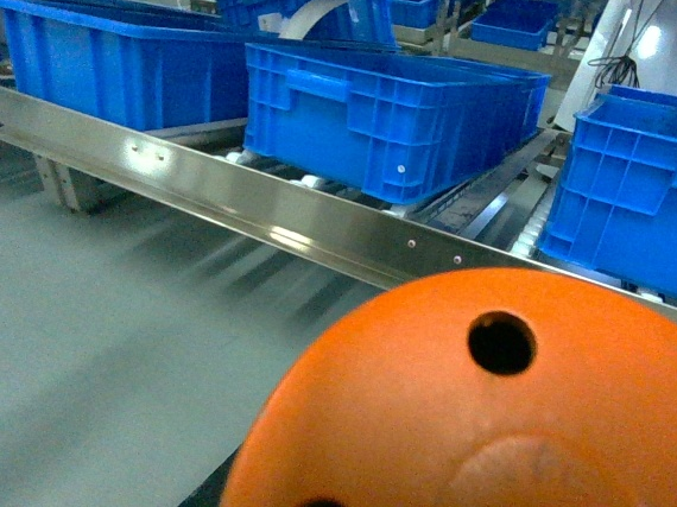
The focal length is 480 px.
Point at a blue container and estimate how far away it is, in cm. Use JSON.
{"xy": [392, 126], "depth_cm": 61.0}
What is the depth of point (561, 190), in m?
0.546
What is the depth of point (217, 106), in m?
0.846
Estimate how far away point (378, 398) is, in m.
0.069
